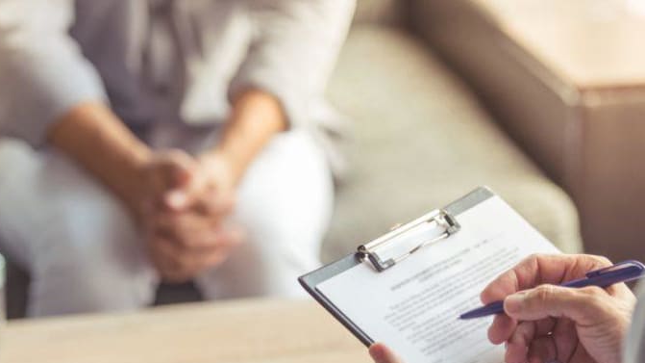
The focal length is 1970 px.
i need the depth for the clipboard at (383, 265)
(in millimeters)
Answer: The camera is 1703mm from the clipboard at (383, 265).
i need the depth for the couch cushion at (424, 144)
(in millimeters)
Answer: The camera is 2961mm from the couch cushion at (424, 144).
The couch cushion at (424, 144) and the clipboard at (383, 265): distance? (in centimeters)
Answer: ~127.8cm
